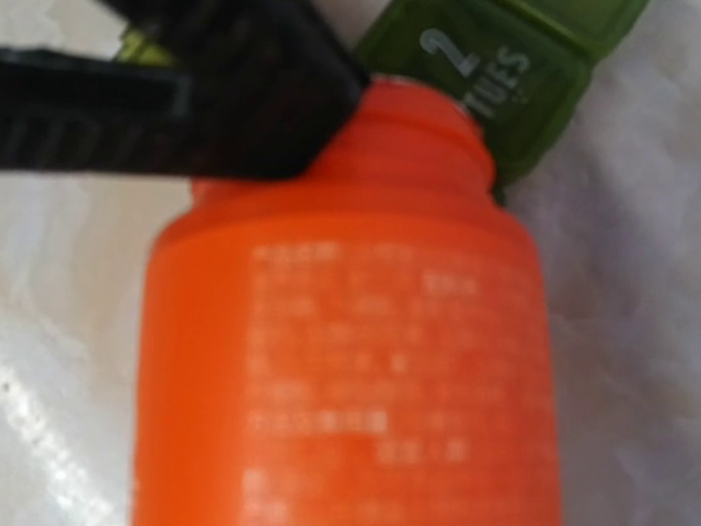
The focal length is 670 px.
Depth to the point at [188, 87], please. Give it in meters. around 0.060 meters
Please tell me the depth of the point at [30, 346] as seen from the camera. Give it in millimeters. around 142 millimeters
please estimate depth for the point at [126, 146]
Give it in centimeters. around 6.2 centimeters
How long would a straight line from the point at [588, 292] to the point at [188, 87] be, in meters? around 0.105 meters
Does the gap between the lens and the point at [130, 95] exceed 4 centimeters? yes
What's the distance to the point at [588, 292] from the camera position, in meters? around 0.139 meters
